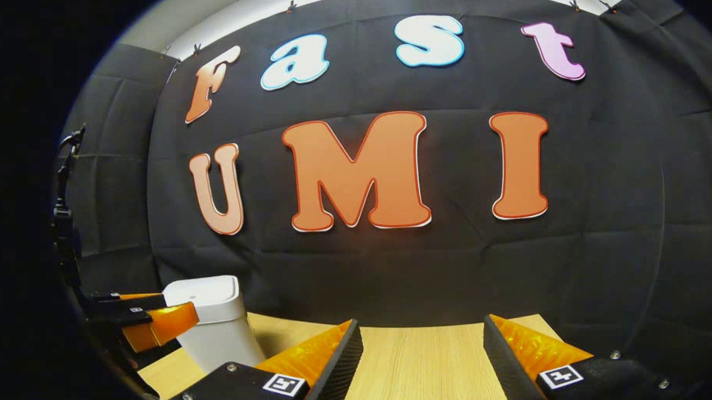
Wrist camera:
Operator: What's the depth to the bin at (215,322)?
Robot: 0.324 m
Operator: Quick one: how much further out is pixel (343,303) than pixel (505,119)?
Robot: 0.142 m
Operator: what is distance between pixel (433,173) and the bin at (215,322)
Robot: 0.518 m
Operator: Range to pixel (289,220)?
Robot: 0.570 m
